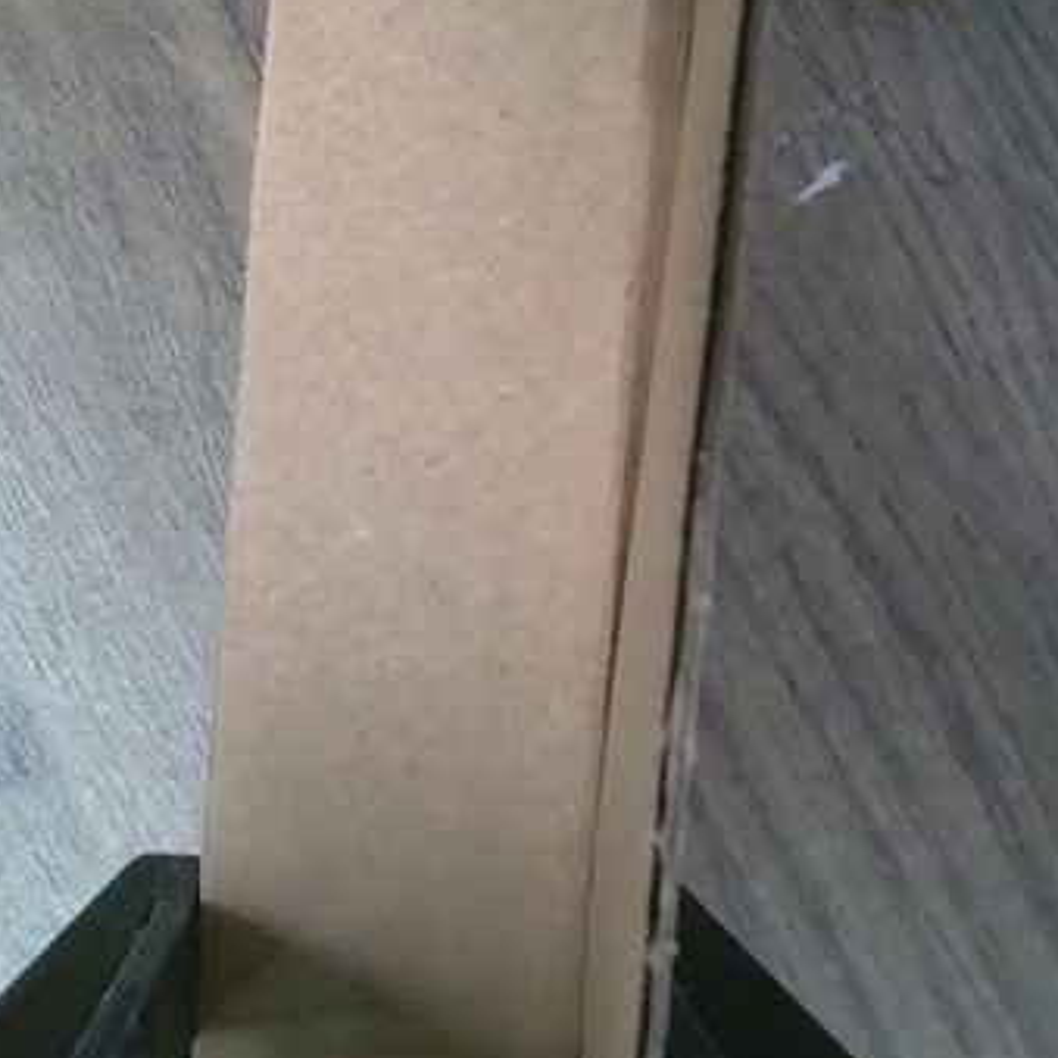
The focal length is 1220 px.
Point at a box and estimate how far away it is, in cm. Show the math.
Location: (469, 357)
Edges: (237, 458), (691, 495)
Apparent span = sqrt((691 - 237)^2 + (495 - 458)^2) = 456 px
Physical span ≈ 3.1 cm
Distance = focal length * physical span / apparent span = 1220 * 3.1 / 456 = 8.3 cm
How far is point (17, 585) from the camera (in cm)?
21.4
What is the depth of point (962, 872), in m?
0.216
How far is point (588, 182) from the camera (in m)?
0.081
